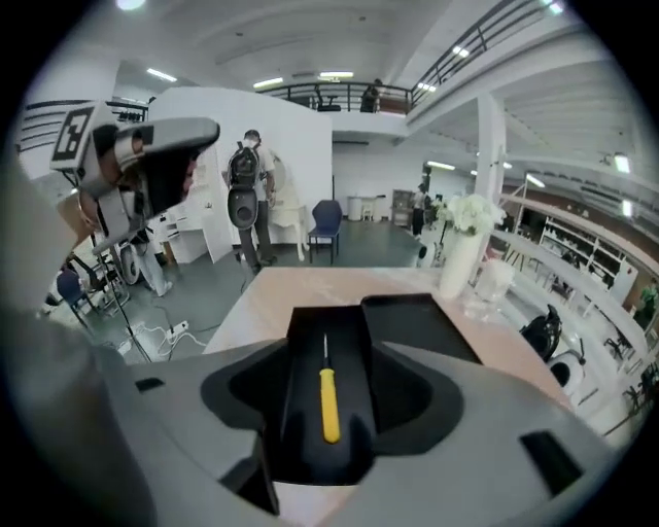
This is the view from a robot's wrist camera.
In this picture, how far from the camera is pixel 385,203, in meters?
Looking through the camera, pixel 385,203 is about 5.106 m away.
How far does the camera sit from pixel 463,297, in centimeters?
Pixel 463,297 is at a depth of 39.4 cm.
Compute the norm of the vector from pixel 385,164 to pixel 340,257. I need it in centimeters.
The vector from pixel 385,164 to pixel 340,257 has a length of 415.7 cm.
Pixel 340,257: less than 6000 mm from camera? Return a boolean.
True
